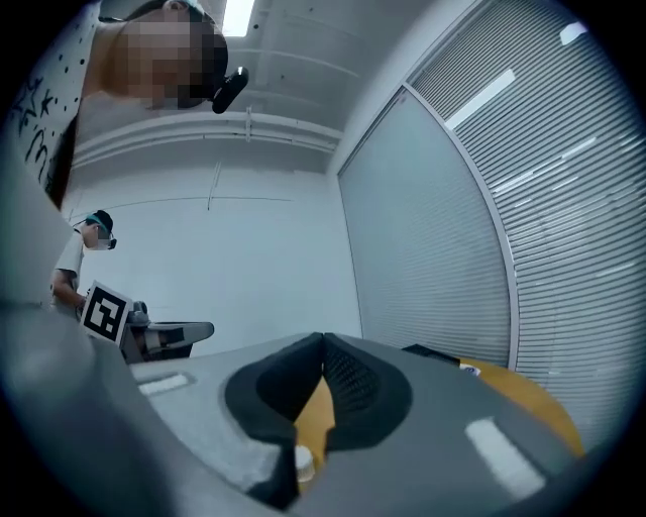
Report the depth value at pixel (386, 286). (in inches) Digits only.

39.9

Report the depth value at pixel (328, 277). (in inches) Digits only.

60.8

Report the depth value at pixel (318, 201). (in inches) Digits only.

69.1

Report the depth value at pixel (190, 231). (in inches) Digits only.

46.3

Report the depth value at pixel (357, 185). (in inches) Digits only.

50.8

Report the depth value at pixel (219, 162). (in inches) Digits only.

57.0

